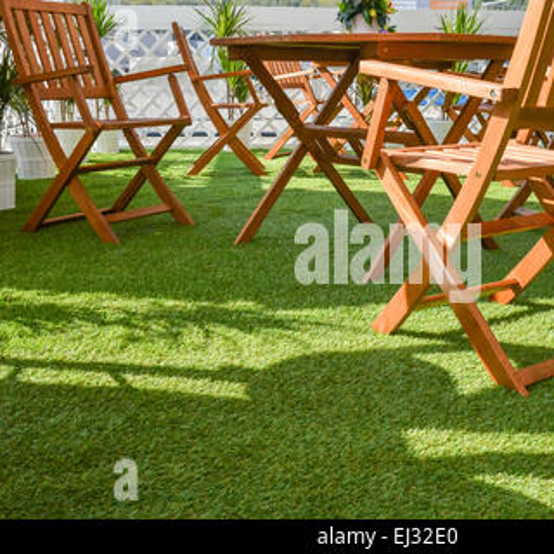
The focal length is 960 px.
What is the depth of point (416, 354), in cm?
275.4
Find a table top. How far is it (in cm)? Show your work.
Position in the image: (371, 47)
Edges: (212, 40), (513, 47)
Apparent size = √((513 − 212)² + (47 − 40)²) = 301 px
True size ≈ 95.3 cm
Depth = focal length × true size / apparent size = 960 × 95.3 / 301 = 303.9 cm
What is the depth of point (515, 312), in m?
3.086
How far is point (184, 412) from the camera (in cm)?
243.0
